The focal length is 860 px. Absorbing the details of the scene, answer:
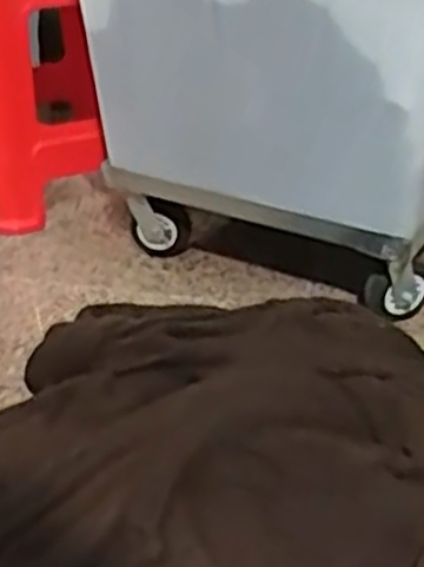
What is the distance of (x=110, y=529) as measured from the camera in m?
0.84

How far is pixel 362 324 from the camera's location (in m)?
1.10

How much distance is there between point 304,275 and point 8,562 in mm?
886

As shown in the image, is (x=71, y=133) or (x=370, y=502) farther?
(x=71, y=133)

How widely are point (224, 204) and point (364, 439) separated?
0.69 metres

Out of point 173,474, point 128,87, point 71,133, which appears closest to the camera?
point 173,474

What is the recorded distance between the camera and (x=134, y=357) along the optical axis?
110.6cm

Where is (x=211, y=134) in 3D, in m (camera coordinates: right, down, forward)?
(0.000, -0.247, 1.475)

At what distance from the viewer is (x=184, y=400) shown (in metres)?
1.01

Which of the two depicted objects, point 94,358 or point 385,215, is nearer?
point 94,358

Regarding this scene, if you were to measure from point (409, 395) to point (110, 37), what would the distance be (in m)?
0.83

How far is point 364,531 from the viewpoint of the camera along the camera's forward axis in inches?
34.52

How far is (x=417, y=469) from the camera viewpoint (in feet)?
3.01

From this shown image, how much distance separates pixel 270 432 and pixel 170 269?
2.624ft

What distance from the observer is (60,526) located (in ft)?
2.84

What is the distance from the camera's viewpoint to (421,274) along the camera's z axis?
57.25 inches

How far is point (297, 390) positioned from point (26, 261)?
2.996 feet

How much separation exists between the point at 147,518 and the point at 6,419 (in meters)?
0.31

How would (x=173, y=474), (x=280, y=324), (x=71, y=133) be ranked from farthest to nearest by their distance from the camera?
(x=71, y=133), (x=280, y=324), (x=173, y=474)

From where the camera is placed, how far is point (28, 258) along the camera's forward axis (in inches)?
69.41

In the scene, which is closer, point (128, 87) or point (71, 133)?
point (128, 87)

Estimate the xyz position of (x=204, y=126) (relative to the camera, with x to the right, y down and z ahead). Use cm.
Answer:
(-1.2, -26.0, 147.3)

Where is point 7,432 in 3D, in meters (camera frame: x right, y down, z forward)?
(-0.248, 0.181, 1.044)
